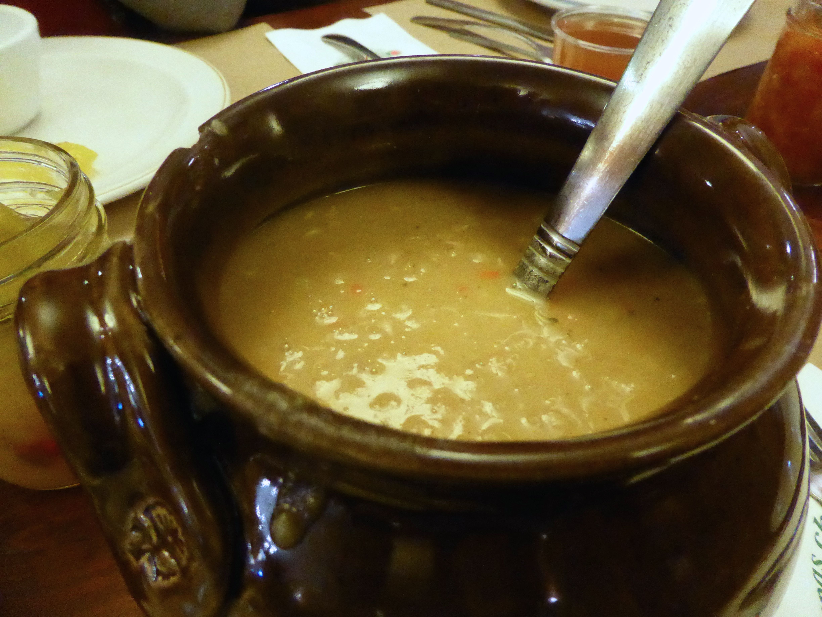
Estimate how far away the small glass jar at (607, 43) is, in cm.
39.5
